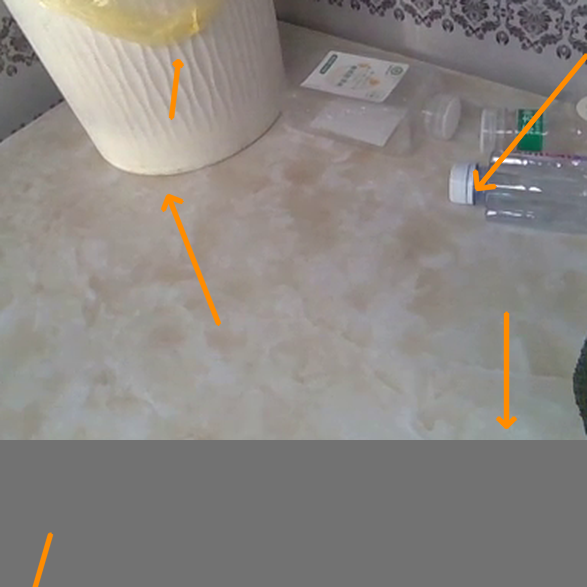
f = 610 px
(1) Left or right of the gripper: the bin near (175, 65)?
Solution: Going by the photo, left.
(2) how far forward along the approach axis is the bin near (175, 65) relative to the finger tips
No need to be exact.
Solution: Estimated 16 inches.
